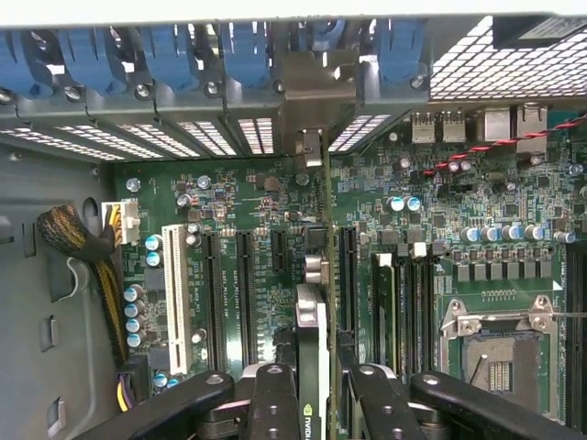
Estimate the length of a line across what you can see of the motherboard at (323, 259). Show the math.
Real size: about 27.4 cm
Endpoints: (125, 246), (566, 276)
Apparent size = sqrt((566 - 125)^2 + (276 - 246)^2) = 442 px
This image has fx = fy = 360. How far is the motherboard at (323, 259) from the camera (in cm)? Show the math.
Depth = focal length * real size / apparent size = 360 * 27.4 / 442 = 22.3 cm
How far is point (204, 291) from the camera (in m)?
0.218
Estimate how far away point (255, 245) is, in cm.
21.8
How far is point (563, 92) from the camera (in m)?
0.176
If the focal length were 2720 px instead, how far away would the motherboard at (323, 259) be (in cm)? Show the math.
Depth = focal length * real size / apparent size = 2720 * 27.4 / 442 = 168.6 cm
